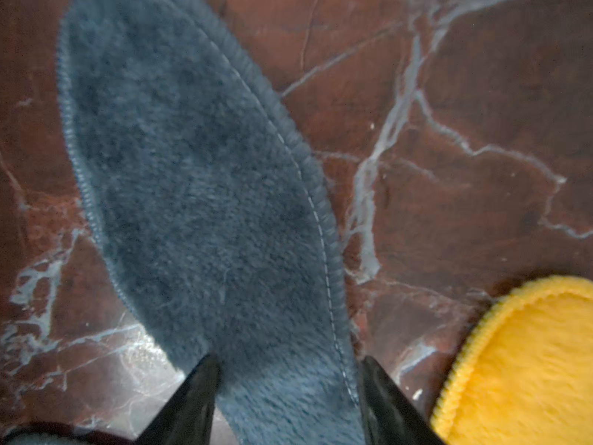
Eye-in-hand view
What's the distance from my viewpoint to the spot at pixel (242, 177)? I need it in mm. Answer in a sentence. In this image, the depth of the spot at pixel (242, 177) is roughly 84 millimeters.
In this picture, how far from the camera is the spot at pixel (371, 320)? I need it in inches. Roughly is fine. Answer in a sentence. In camera coordinates, the spot at pixel (371, 320) has a depth of 4 inches.
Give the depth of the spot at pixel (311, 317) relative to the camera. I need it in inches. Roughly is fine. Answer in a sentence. From where the picture was taken, the spot at pixel (311, 317) is about 4 inches away.
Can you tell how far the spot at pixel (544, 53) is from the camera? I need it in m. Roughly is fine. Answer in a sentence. The spot at pixel (544, 53) is at a depth of 0.08 meters.
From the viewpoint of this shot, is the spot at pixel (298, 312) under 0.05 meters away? no
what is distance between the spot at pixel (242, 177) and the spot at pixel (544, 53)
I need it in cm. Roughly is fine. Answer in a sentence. The Euclidean distance from the spot at pixel (242, 177) to the spot at pixel (544, 53) measures 10 centimeters.
